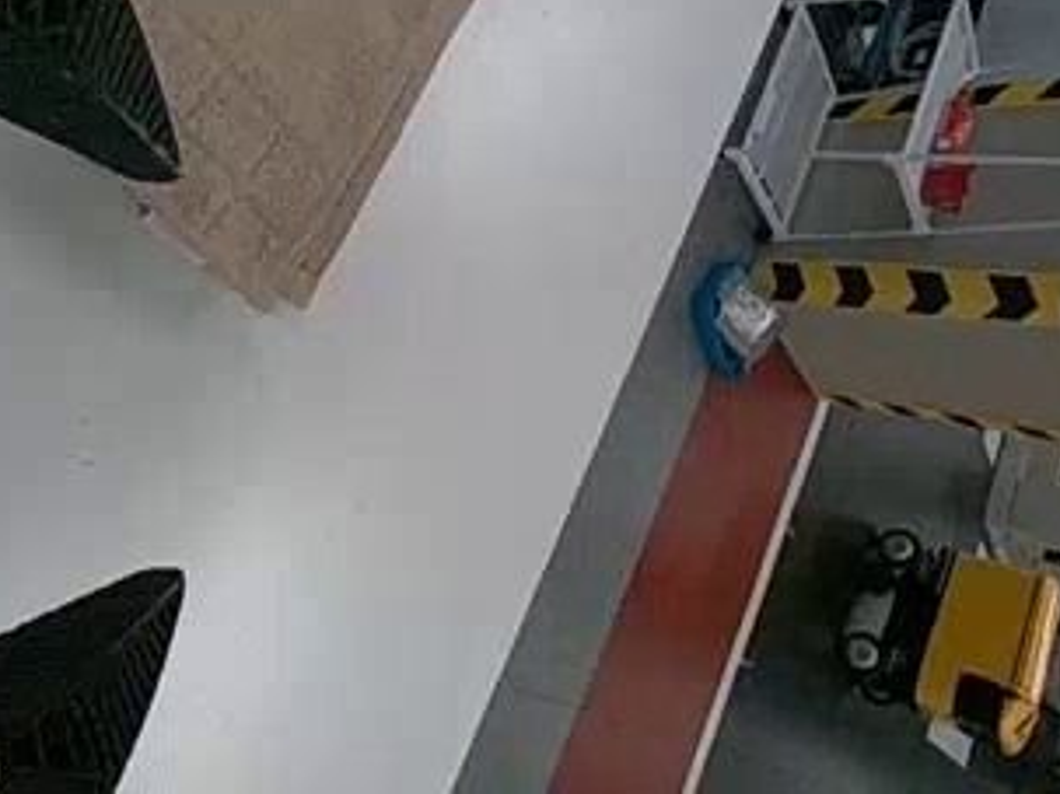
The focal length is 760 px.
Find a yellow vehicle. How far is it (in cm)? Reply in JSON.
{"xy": [953, 620], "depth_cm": 330.1}
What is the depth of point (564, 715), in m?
1.958
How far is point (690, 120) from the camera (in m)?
0.494
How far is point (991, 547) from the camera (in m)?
5.648
